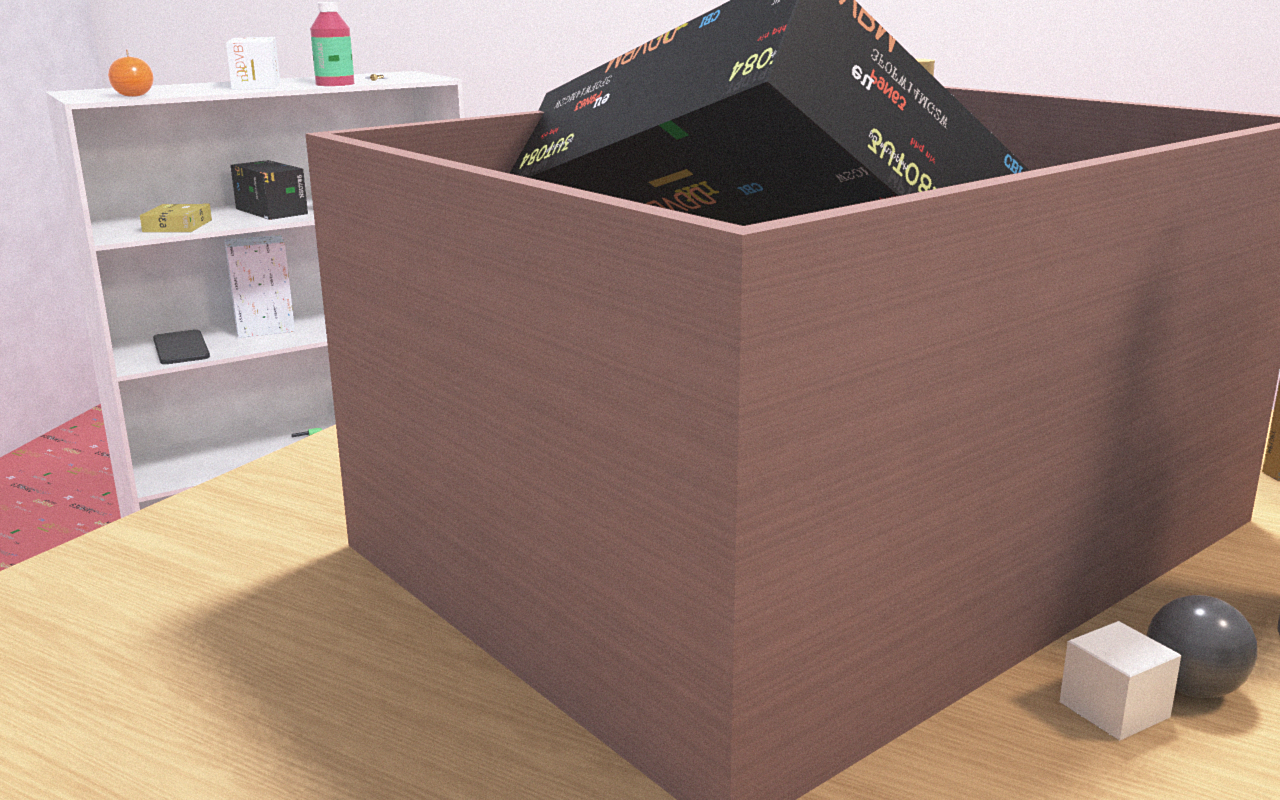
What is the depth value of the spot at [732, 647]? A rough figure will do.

397 mm.

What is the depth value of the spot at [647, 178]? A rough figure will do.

566 mm.

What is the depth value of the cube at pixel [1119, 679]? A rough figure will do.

470 mm.

